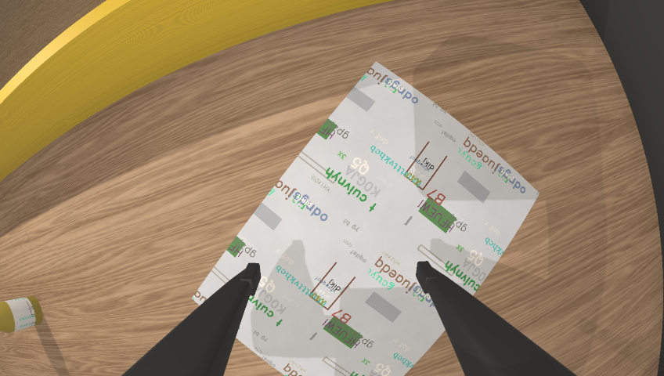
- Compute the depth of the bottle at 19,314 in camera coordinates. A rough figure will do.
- About 0.24 m from the camera.
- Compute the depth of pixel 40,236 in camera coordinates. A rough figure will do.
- About 0.30 m from the camera.
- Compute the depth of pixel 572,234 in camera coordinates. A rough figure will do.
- About 0.26 m from the camera.
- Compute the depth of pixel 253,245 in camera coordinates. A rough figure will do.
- About 0.28 m from the camera.
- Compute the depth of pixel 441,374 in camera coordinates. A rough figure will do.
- About 0.25 m from the camera.
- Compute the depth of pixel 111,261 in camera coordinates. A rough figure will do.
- About 0.28 m from the camera.
